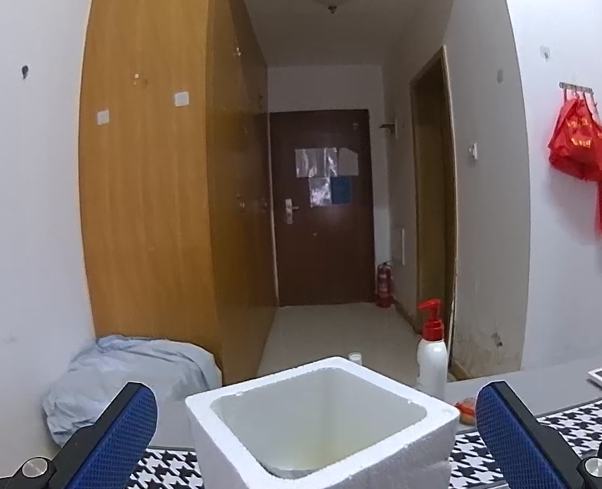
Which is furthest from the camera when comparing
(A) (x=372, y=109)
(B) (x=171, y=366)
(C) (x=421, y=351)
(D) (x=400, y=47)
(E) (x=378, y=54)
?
(A) (x=372, y=109)

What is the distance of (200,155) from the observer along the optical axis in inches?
56.69

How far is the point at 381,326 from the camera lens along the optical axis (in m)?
3.208

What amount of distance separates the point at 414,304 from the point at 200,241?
2.152 meters

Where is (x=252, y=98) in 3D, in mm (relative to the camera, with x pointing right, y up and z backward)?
(-370, 1099, -2760)

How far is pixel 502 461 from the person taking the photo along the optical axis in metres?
0.083

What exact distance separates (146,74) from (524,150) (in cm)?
156.6

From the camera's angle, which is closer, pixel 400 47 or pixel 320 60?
pixel 400 47

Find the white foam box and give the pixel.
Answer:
[323,467]

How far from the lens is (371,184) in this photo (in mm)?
3942

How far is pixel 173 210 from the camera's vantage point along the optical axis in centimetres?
146.2

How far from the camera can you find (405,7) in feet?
7.940

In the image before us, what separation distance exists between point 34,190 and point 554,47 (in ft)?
7.040

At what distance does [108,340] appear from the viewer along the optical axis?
146.7 cm

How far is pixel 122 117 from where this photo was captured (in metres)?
1.425

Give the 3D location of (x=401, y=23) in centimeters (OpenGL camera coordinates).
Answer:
(79.0, 181.5, -271.0)

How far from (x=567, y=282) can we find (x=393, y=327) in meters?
1.953

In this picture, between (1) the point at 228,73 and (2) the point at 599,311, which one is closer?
(2) the point at 599,311
